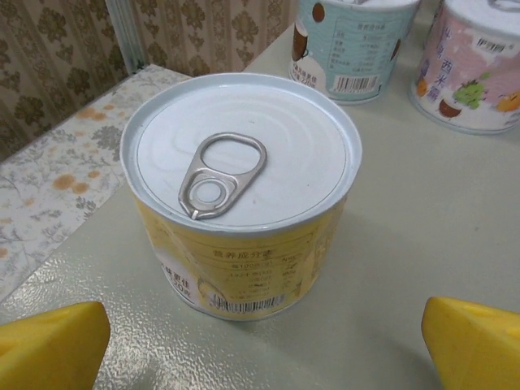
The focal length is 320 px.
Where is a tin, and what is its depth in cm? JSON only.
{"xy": [347, 42], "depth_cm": 18.6}
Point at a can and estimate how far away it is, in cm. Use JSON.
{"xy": [240, 239], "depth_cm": 8.0}
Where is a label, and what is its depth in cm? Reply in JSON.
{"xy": [244, 279], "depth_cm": 9.7}
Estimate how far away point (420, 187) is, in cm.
17.1
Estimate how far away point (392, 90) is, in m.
0.230
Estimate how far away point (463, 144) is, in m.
0.195
